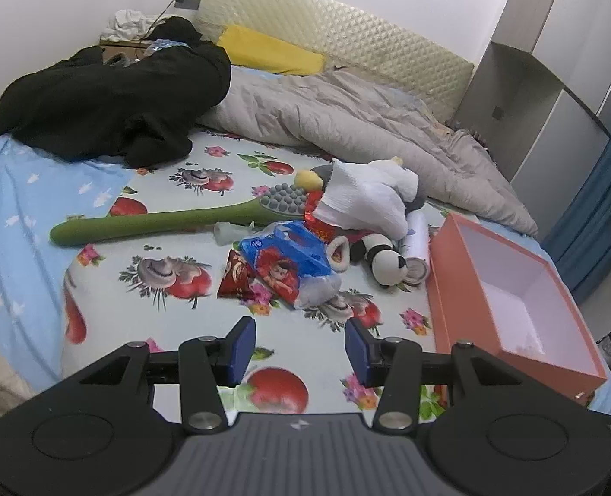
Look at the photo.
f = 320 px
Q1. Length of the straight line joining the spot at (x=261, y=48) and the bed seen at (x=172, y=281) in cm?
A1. 166.7

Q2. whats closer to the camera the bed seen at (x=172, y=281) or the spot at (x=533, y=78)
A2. bed seen at (x=172, y=281)

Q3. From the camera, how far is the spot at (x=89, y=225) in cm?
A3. 37.9

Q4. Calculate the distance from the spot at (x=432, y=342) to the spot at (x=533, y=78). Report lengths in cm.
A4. 227.8

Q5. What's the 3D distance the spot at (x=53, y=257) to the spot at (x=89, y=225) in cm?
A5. 7.2

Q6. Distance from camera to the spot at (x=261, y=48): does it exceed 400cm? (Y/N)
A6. N

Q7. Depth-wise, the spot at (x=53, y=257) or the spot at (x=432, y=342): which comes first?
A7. spot at (x=53, y=257)

